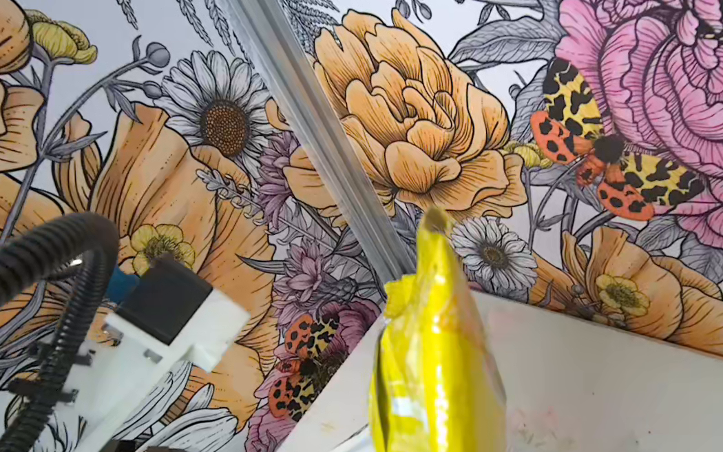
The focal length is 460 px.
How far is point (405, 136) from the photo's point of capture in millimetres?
553

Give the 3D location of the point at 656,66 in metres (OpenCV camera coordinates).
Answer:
(0.209, -0.106, 0.311)

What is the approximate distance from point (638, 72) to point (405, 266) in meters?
0.464

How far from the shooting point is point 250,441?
0.619 metres

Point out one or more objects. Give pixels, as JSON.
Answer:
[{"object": "yellow packet", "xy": [439, 411]}]

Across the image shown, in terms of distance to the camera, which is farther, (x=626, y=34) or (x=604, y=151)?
(x=604, y=151)

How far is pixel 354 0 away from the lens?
48.2cm

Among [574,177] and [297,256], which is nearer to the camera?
[574,177]

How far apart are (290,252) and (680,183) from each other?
45.6cm

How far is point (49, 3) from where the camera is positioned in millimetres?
470

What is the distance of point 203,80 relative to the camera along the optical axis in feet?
1.802

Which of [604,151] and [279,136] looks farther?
[279,136]

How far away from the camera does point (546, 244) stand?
0.501m

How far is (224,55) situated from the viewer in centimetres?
56.2

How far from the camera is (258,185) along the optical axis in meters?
0.597

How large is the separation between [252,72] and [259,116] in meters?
0.043

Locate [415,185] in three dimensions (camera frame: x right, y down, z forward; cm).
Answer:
(7.3, -4.4, 60.4)

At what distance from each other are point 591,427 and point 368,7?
0.440 meters
